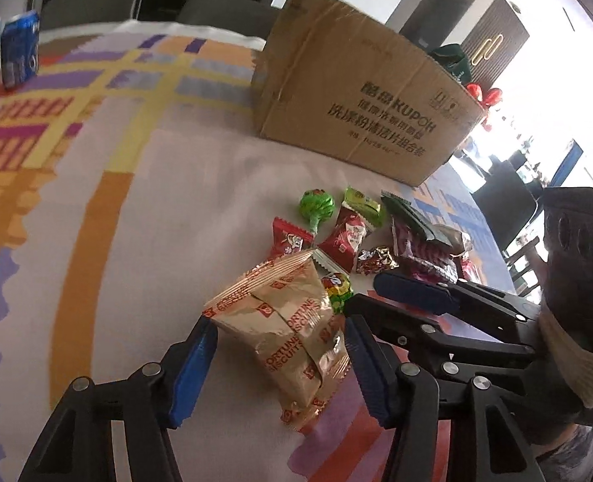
**Which is closer: pixel 146,109, pixel 162,403?**
Pixel 162,403.

**the camera and pixel 126,128 less than 4 inches apart? Reply YES or NO.**
NO.

**Between pixel 480,147 and pixel 357,90, which is nearer the lens?**
Pixel 357,90.

**Guess how far pixel 362,123 is from the lens.**
8.9 inches.

**Depth of pixel 421,116 from the viewer?**
8.7 inches.

**How far off is pixel 362,123 from pixel 162,403?**
10.1 inches.

**How much distance lies between pixel 357,90 and pixel 480,147, point to point?**
147.4 inches.

